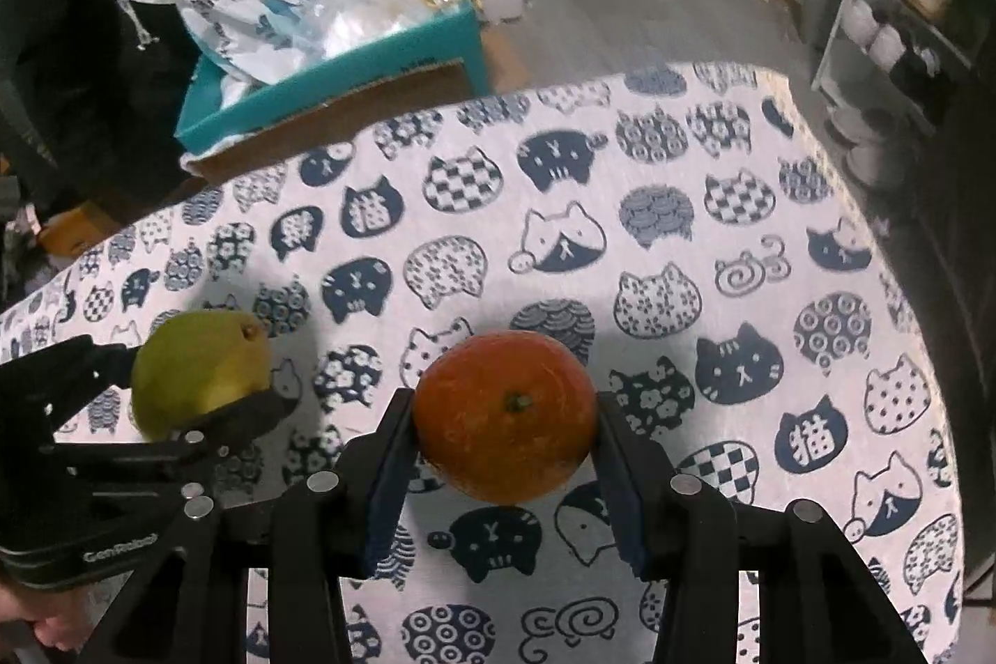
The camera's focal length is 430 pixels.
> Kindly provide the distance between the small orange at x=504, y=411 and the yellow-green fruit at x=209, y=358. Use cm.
12.5
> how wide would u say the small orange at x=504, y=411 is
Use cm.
4.4
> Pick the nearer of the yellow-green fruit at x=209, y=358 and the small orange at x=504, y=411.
small orange
